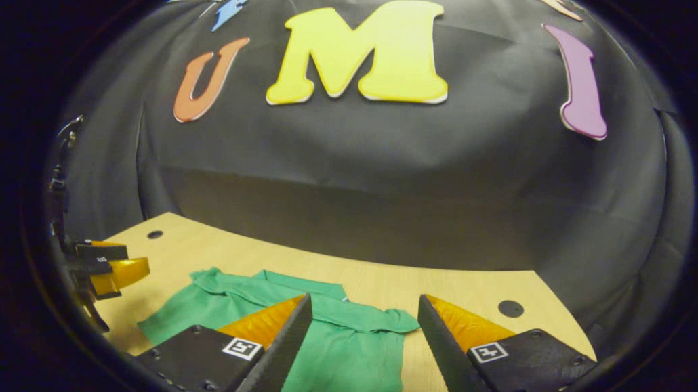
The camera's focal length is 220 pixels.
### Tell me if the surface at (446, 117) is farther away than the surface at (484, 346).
Yes.

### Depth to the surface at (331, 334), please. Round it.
Roughly 0.23m.

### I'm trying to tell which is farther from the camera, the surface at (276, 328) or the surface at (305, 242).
The surface at (305, 242).

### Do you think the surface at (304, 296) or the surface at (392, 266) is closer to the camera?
The surface at (304, 296).

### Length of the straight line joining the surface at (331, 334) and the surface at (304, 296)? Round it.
Roughly 0.16m.

